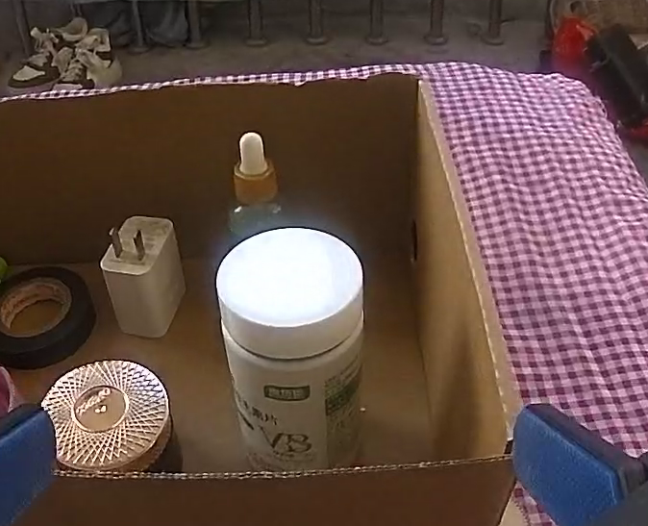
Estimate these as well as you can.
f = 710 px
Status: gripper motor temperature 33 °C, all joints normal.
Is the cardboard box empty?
No, it isn't.

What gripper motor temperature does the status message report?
33 °C

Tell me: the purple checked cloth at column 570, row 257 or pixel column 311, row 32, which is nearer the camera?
The purple checked cloth at column 570, row 257.

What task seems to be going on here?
A gripper seems to be picking up or placing small items in a cardboard box.

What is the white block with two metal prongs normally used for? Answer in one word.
Charging

